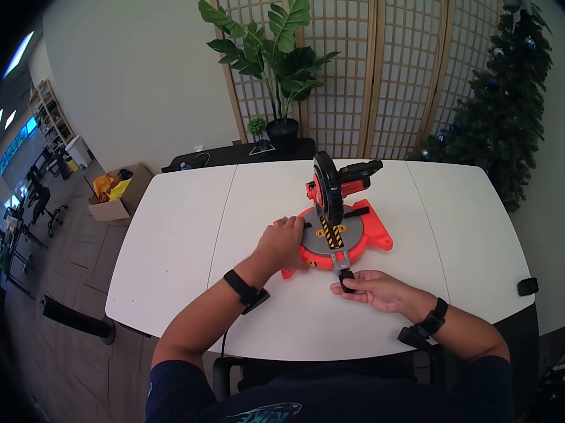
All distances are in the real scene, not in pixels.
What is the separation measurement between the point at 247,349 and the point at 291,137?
1111 millimetres

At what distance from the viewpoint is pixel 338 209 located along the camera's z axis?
13.94 inches

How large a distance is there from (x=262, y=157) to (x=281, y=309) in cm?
94.8

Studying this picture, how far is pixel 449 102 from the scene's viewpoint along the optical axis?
94.0 centimetres

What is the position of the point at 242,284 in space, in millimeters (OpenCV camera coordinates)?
(-70, 124, 349)

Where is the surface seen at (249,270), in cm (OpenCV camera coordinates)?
(-5.8, 10.1, 36.0)

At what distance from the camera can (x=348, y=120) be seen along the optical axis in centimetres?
117.8

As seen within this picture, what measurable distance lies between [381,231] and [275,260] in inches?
9.72

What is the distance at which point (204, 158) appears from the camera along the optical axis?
1333 millimetres

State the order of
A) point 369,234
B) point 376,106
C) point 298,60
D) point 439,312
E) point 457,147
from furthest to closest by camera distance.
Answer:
point 376,106 → point 298,60 → point 457,147 → point 369,234 → point 439,312

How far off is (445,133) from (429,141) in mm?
133

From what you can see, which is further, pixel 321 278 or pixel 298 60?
pixel 298 60

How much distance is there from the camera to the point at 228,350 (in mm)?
396

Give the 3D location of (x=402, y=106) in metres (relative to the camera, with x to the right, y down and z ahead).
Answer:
(0.706, -0.646, 1.044)

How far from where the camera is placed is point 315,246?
45.4 centimetres

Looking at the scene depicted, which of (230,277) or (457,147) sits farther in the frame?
(457,147)

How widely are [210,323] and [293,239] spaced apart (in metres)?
0.223

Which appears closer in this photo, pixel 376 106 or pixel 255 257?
pixel 255 257

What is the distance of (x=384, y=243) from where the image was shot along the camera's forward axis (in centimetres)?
44.0

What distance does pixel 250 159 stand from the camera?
3.983 ft

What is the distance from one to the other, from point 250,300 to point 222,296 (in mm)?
56

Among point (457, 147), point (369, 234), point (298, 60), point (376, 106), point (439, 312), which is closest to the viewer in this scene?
point (439, 312)

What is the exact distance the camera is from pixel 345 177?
0.344 m
